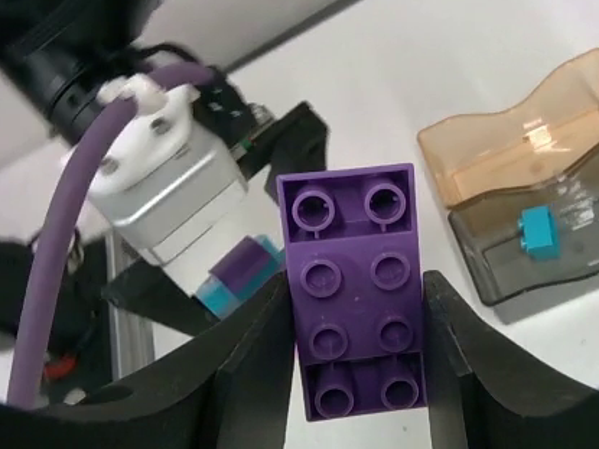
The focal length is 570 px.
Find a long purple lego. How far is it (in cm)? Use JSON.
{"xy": [352, 286], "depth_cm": 13.5}
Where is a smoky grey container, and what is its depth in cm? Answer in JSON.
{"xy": [589, 228], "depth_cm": 44.4}
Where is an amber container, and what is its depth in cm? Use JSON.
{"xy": [537, 126], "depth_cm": 49.1}
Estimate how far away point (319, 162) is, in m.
0.270
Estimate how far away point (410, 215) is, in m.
0.135
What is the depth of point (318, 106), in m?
0.611
